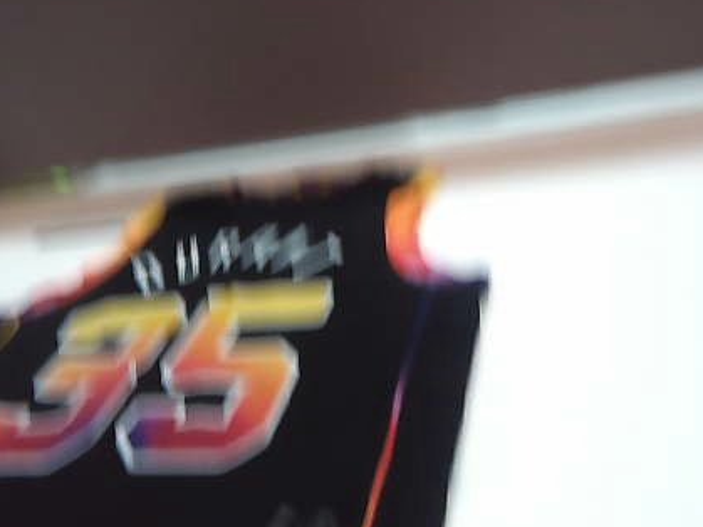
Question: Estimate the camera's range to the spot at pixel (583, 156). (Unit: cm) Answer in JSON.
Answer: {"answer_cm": 63.5}

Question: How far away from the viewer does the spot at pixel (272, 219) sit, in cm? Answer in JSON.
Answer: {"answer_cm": 69.1}

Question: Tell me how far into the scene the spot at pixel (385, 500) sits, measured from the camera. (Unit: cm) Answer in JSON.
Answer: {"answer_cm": 36.5}

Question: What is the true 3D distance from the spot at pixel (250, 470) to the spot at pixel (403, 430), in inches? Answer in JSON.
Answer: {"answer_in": 3.3}

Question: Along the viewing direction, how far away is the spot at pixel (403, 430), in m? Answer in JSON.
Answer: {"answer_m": 0.406}

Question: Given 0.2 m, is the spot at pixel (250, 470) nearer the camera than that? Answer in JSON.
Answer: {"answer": false}

